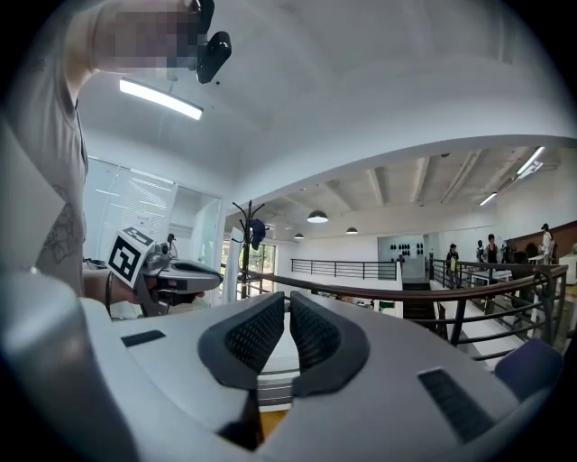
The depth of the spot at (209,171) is 7.9 ft.
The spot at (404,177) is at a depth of 10.9 ft.
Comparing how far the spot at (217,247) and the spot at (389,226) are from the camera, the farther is the spot at (389,226).
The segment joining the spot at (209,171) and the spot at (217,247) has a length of 5.1 ft.
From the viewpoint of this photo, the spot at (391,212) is 16.2 ft away.
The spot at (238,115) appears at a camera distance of 6.5 ft.
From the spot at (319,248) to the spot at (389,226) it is 10.8 ft.
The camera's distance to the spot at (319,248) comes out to 21.1 ft.
